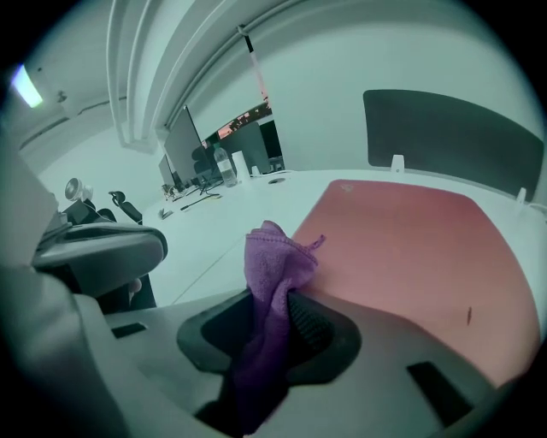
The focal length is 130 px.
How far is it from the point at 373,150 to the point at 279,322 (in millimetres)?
486

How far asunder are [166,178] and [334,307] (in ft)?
6.35

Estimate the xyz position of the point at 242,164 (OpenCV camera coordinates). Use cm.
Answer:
(-14.8, -28.0, 57.5)

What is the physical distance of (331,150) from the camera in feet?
1.97

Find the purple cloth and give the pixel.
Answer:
[272, 266]

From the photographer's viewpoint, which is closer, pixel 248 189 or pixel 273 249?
pixel 273 249

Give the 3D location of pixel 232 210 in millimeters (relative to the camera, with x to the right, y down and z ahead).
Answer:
(-111, -34, 345)

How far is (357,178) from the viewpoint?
32.2 centimetres

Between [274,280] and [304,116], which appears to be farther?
[304,116]

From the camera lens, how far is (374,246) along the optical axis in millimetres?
135

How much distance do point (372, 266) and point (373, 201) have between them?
15.6 centimetres

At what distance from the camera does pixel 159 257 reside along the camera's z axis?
7.5 cm

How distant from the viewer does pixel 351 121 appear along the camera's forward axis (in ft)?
1.51

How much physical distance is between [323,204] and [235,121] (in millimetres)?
994

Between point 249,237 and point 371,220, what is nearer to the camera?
point 249,237

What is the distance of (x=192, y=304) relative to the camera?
0.433 feet

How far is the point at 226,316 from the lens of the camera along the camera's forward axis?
2.49 inches

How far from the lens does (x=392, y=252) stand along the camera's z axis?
0.390ft
